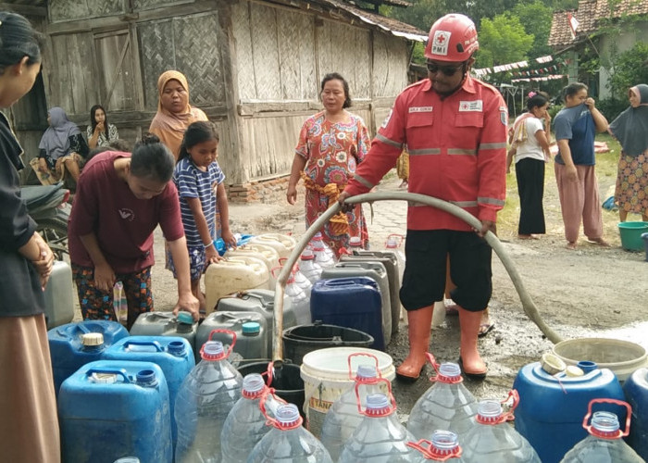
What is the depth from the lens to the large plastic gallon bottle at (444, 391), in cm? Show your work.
Edges: (428, 352), (428, 438)
Real size across the line of sight ≈ 33.7 cm
Size in the image = 438 - 352 = 86 px
Focal length ≈ 620 px
Depth = focal length · real size / size in the image = 620 · 33.7 / 86 = 243.0 cm
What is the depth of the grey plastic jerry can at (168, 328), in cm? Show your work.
Edges: (137, 317), (196, 332)
Real size across the line of sight ≈ 33.3 cm
Size in the image = √((196 - 137)² + (332 - 317)²) = 61 px
Depth = focal length · real size / size in the image = 620 · 33.3 / 61 = 338.5 cm
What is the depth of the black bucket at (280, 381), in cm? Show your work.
Edges: (237, 369), (304, 414)
Real size across the line of sight ≈ 38.6 cm
Size in the image = √((304 - 237)² + (414 - 369)²) = 81 px
Depth = focal length · real size / size in the image = 620 · 38.6 / 81 = 295.5 cm
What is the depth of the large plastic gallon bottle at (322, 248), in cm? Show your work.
Edges: (314, 236), (332, 265)
Real size across the line of sight ≈ 27.8 cm
Size in the image = √((332 - 314)² + (265 - 236)²) = 34 px
Depth = focal length · real size / size in the image = 620 · 27.8 / 34 = 506.9 cm
